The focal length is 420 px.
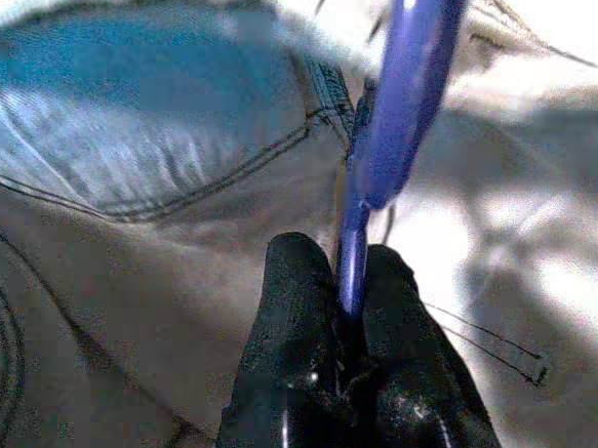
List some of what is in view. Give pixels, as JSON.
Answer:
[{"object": "purple hanger", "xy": [396, 113]}]

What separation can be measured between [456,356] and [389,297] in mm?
14

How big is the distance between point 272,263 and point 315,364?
26 mm

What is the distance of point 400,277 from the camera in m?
0.074

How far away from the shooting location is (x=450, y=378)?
0.060m

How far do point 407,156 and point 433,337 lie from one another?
2.9 centimetres

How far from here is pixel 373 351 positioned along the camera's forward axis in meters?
0.063

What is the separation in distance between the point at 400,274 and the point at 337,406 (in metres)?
0.027

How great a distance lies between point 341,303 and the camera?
7.1 centimetres

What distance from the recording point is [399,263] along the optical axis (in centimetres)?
7.8

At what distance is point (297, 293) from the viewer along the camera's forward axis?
0.226ft

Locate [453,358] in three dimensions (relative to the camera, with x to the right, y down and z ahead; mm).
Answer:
(25, 22, 66)

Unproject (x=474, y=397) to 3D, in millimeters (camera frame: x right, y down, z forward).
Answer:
(26, 26, 62)

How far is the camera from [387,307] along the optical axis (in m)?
0.068

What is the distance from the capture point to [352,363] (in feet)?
0.214
